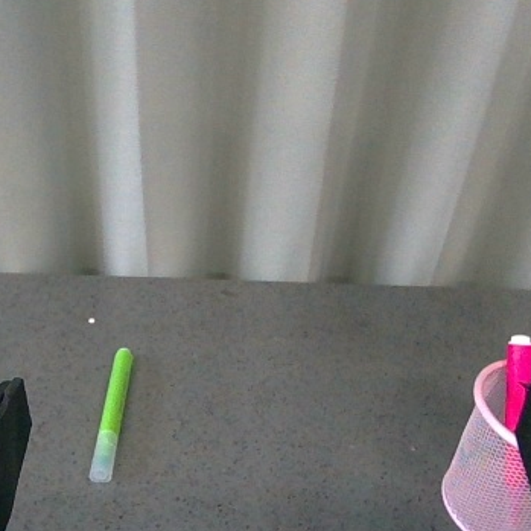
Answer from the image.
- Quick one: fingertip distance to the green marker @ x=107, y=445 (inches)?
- about 14.4 in
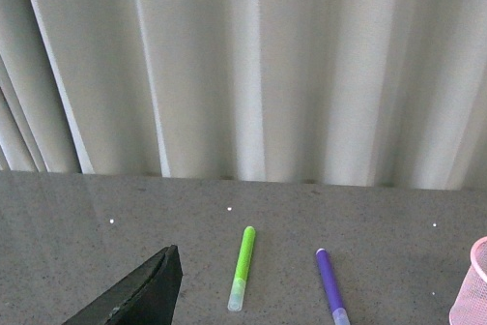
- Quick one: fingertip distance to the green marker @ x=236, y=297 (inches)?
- about 14.2 in
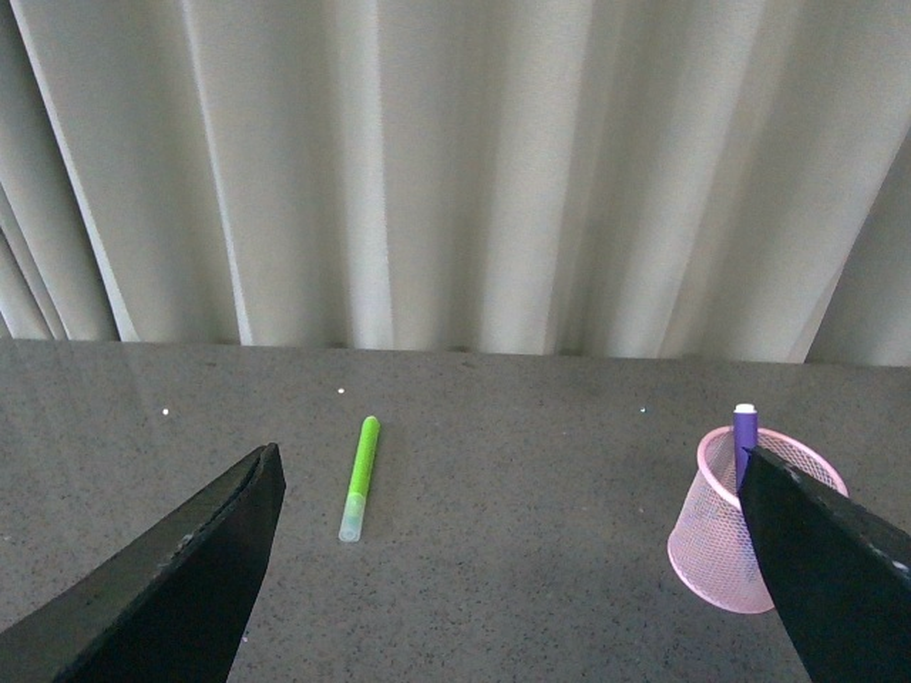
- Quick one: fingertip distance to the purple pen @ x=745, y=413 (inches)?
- about 13.6 in
